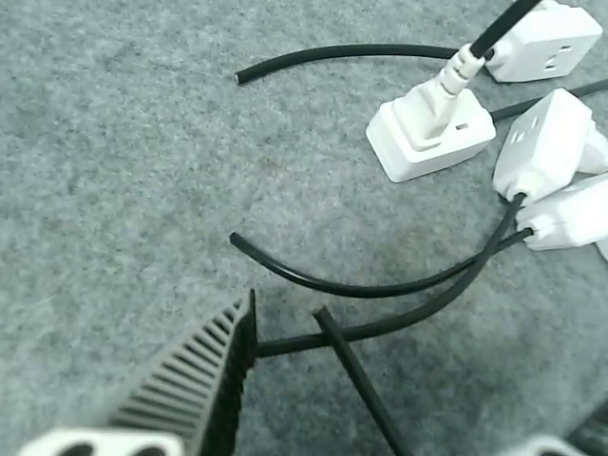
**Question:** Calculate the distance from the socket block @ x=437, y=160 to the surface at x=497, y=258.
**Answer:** approximately 4.9cm

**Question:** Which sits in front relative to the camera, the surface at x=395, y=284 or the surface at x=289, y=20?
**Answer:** the surface at x=395, y=284

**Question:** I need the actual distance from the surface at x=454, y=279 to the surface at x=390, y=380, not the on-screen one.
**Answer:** approximately 4.9cm

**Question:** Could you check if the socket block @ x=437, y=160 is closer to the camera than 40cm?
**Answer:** yes

